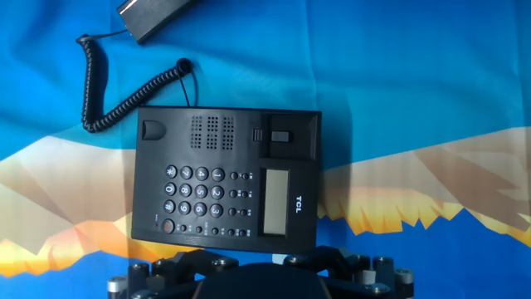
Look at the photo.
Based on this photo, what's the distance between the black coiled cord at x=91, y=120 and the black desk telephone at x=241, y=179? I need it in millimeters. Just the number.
178

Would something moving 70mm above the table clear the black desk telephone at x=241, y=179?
yes

